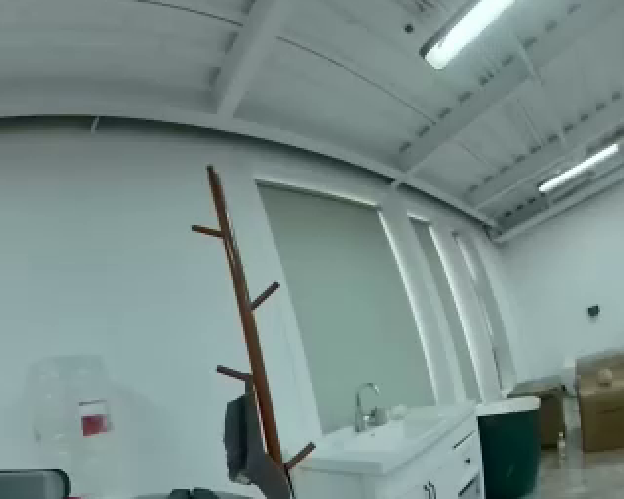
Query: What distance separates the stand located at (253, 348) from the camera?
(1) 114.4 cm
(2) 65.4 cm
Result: (2)
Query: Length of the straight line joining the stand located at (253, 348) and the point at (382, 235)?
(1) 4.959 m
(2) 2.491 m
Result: (2)
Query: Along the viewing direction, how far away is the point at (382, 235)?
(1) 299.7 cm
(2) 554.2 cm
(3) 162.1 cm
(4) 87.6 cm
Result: (1)
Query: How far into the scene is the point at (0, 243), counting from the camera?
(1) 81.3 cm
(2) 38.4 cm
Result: (1)
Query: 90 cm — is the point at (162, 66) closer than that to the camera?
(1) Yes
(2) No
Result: (2)
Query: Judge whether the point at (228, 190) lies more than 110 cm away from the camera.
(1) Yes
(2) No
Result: (1)
